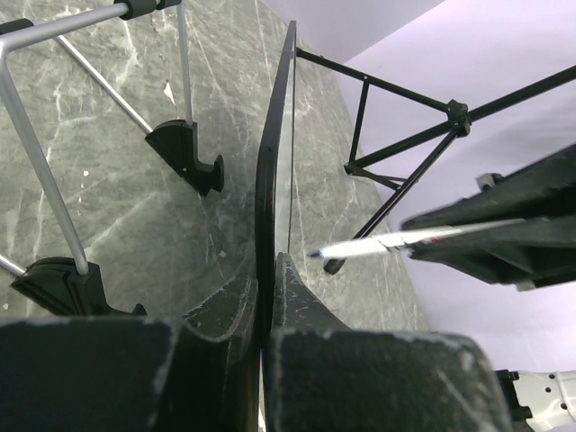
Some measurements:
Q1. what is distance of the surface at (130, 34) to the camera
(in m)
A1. Depth: 0.32m.

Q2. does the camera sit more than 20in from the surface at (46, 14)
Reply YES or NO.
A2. NO

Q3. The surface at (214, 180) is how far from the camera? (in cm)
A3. 31cm, roughly.

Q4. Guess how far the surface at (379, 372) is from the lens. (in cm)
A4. About 3cm.

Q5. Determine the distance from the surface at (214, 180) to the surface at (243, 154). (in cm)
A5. Best guess: 11cm.

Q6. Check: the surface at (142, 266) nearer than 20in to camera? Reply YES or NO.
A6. YES

